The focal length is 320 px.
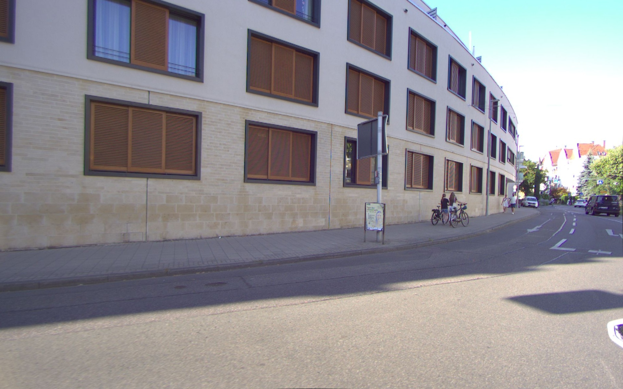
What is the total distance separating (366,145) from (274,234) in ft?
14.4

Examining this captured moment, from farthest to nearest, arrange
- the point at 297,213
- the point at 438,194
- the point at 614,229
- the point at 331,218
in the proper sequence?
1. the point at 438,194
2. the point at 614,229
3. the point at 331,218
4. the point at 297,213

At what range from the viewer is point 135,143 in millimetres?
9354

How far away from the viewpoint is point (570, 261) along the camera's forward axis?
24.6ft

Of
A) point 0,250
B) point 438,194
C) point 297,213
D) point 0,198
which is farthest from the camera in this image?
point 438,194

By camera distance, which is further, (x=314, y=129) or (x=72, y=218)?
(x=314, y=129)

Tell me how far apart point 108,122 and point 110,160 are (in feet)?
3.36

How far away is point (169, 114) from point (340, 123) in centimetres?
662

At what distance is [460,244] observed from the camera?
10250 millimetres

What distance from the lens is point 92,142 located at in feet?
29.0

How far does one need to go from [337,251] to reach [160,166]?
5887 mm

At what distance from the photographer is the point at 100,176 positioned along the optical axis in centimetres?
875

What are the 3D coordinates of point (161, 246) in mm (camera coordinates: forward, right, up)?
(8126, -3890, -1209)

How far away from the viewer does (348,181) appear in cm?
1382

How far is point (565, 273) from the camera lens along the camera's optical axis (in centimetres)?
637

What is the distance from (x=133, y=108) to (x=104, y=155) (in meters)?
1.52

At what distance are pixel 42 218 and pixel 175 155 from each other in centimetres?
364

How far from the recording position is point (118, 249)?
7494 millimetres

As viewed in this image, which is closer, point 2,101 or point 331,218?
point 2,101

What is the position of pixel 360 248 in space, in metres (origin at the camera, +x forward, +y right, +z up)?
(9.09, 1.33, -1.42)

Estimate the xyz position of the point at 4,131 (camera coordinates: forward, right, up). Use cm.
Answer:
(768, -743, 150)

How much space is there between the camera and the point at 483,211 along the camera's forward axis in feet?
82.3
